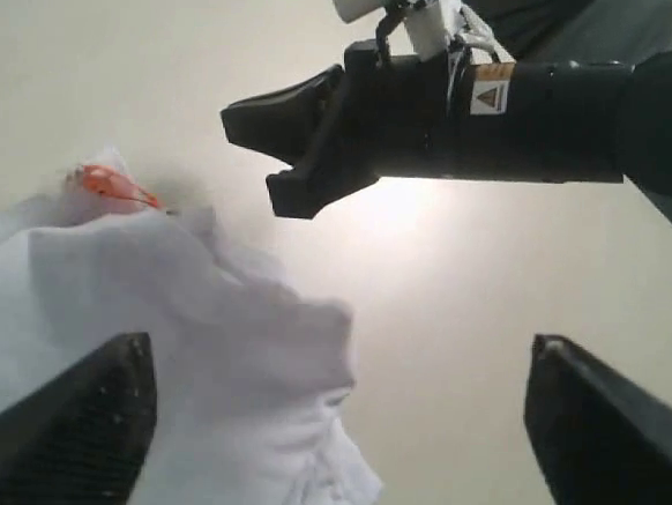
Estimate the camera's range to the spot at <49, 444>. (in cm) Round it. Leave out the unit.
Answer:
8
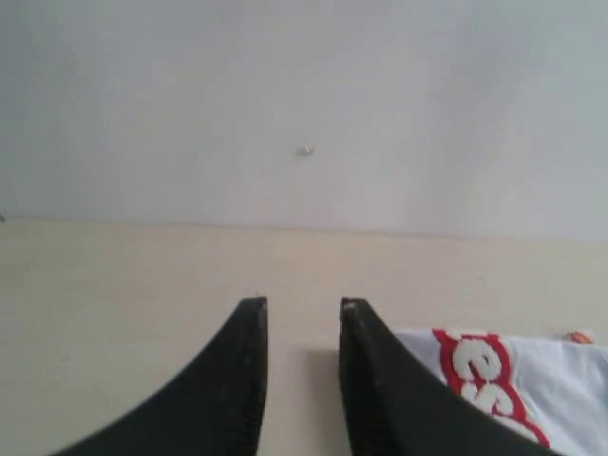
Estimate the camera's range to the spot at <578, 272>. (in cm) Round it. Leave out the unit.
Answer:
70
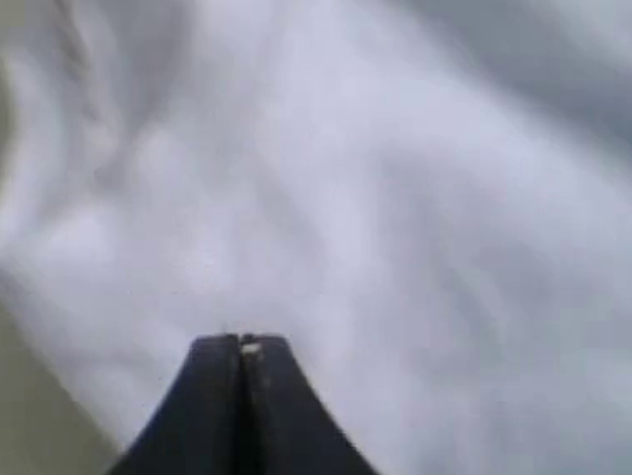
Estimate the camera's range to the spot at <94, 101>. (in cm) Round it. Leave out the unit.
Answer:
18
